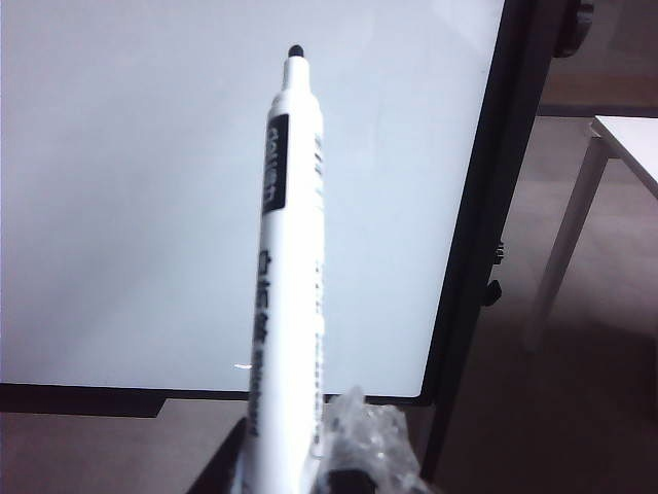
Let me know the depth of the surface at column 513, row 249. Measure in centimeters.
Roughly 197.7 centimeters.
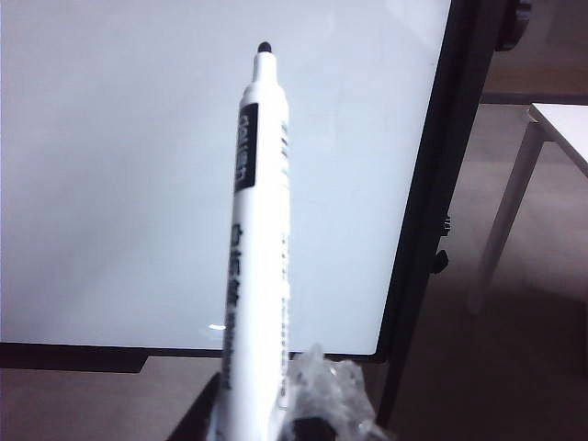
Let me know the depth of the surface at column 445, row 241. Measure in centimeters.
Roughly 186.2 centimeters.
